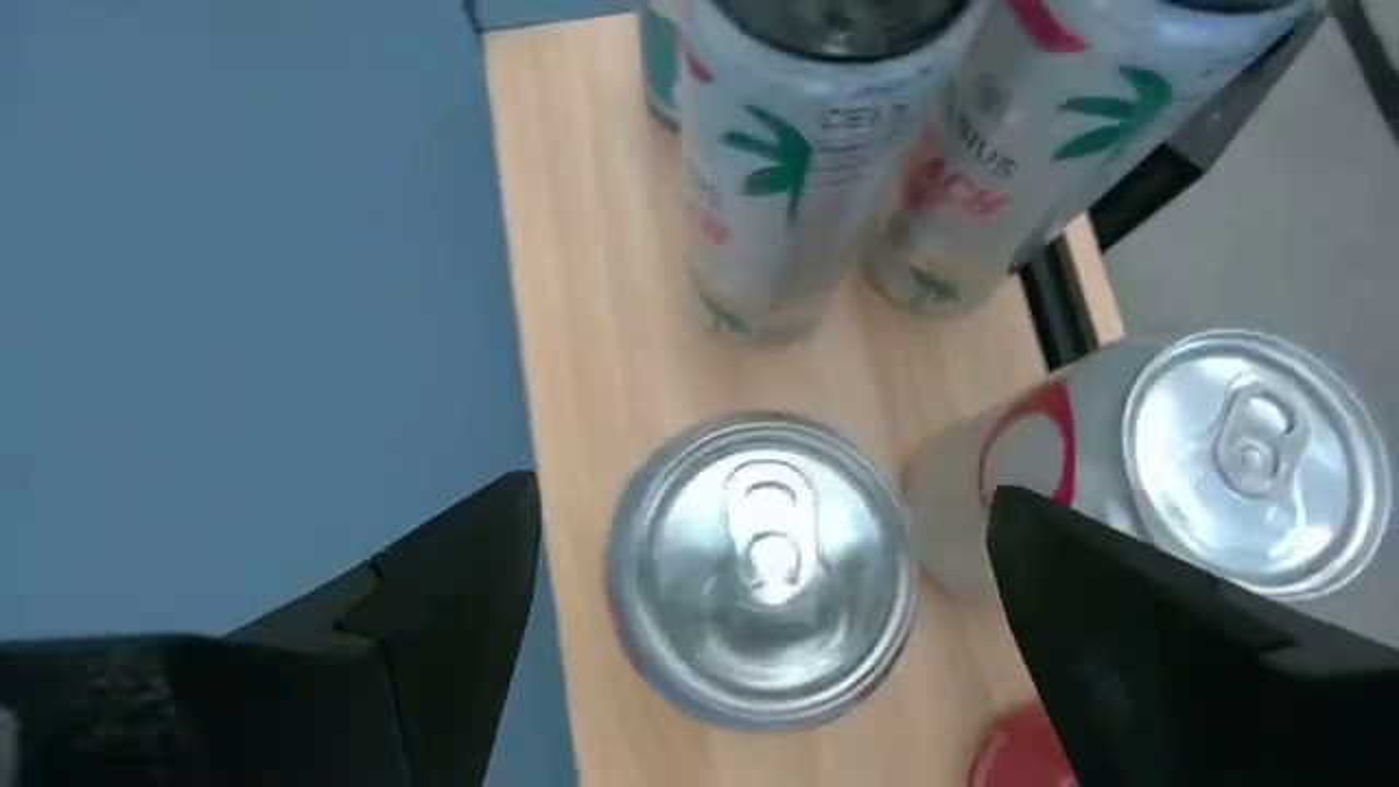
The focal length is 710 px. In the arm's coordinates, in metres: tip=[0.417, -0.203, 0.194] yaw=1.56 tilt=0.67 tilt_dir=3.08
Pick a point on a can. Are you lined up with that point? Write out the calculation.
Can: at (759, 558)
Where the gripper would land if it went straight down: (759, 535)
Gap right in the image ≈ 0.000 m
Gap up in the image ≈ -0.004 m
Image right, in the arm's axes = (cos(yaw), sin(yaw)) = (cos(1.56), sin(1.56)) = (0.011, 1.000)
Image up, in the arm's axes = (-sin(yaw), cos(yaw)) = (-1.000, 0.011)
Move = gap right × image right + gap up × image up = 0.000 × (0.011, 1.000) + (-0.004) × (-1.000, 0.011) = (0.004, 0.000) m
Goal = tip + move = (0.417, -0.203) + (0.004, 0.000) = (0.421, -0.203) m
Distance to move = √(0.004² + 0.000²) = 0.004 m
Lined up (within 0.02 m)? 0.004 < 0.02, so yes
